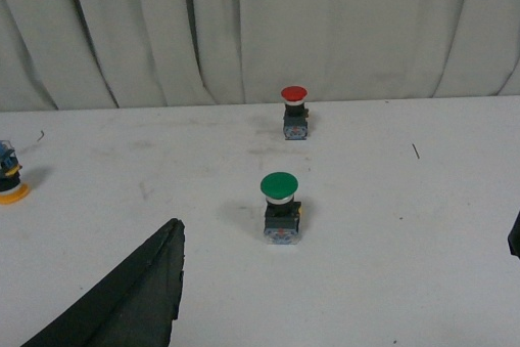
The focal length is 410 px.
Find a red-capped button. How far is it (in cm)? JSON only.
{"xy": [293, 93], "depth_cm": 57.9}
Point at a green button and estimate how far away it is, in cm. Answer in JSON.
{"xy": [279, 184], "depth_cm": 40.3}
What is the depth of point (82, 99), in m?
0.695
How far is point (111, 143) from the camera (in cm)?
61.5
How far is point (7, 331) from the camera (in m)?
0.359
